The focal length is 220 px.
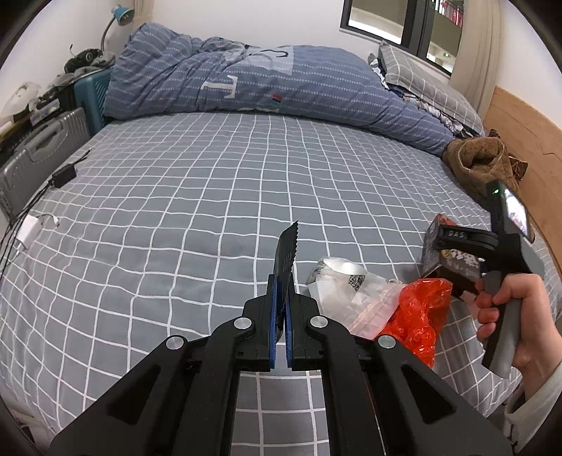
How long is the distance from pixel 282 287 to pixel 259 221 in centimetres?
21.9

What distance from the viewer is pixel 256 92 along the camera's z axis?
0.62 m

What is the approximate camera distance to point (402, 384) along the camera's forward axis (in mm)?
40

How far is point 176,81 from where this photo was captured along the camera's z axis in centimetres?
56.0

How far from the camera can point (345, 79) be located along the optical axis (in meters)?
0.60

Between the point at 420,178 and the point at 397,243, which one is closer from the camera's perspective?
the point at 397,243

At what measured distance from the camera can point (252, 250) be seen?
276 millimetres

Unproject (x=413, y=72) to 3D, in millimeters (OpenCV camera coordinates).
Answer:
(580, -685, 605)

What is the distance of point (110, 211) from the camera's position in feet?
0.95

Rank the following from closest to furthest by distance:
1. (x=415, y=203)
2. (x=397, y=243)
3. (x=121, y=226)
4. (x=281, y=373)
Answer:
1. (x=281, y=373)
2. (x=121, y=226)
3. (x=397, y=243)
4. (x=415, y=203)

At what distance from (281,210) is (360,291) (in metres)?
0.18

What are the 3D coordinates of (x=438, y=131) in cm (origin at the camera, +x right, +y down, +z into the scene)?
(69.3, -43.3, 67.4)

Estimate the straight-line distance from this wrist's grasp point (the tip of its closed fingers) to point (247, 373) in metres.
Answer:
0.11

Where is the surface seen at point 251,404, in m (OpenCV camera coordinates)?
(-0.025, 0.157, 0.148)

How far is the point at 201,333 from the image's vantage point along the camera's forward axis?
0.19 metres

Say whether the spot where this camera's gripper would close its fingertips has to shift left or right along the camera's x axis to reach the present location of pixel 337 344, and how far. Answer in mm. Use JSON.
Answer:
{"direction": "right", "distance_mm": 19}

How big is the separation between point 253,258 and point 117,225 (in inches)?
8.87

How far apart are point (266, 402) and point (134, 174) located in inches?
17.97

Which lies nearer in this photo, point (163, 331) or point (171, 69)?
point (163, 331)

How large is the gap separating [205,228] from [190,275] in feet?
0.25

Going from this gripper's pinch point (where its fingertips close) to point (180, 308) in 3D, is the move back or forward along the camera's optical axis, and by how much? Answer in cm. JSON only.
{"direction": "forward", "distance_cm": 7.4}

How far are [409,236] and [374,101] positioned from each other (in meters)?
0.57

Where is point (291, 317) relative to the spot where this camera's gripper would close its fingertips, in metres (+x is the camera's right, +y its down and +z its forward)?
(0.005, -0.001, -0.051)

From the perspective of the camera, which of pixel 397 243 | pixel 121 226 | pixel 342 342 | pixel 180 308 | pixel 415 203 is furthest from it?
pixel 415 203

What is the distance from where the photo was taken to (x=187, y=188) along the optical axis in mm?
355

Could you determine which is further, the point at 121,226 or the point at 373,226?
the point at 373,226

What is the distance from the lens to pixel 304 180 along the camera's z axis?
419mm
